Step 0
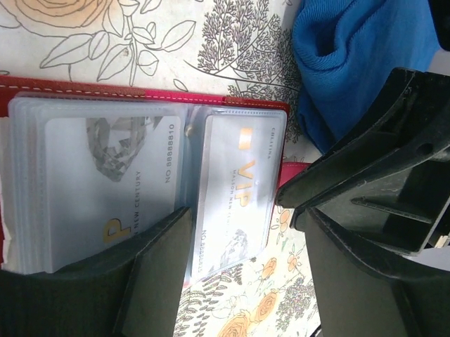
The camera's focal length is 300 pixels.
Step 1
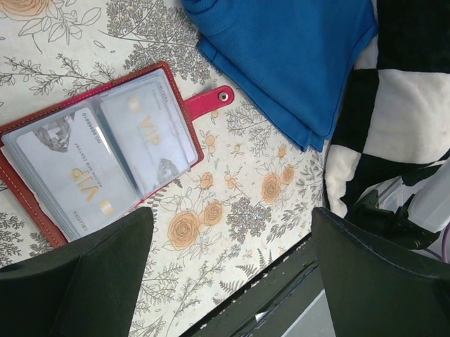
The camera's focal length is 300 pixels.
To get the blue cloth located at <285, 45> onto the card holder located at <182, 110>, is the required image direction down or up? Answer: Down.
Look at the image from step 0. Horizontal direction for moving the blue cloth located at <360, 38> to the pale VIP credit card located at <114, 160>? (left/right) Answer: Left.
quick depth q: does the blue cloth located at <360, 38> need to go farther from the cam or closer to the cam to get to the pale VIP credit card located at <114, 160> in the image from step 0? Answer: Closer.
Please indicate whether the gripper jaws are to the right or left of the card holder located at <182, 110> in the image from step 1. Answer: Right.
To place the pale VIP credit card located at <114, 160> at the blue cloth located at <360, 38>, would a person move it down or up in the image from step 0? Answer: Up.
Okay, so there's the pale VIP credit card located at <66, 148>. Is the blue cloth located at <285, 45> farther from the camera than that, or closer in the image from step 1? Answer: Farther.
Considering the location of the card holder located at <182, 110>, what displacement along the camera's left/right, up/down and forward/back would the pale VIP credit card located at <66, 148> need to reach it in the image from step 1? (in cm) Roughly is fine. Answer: Right 7 cm, up 4 cm and forward 8 cm.
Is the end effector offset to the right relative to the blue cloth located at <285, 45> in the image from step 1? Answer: No.
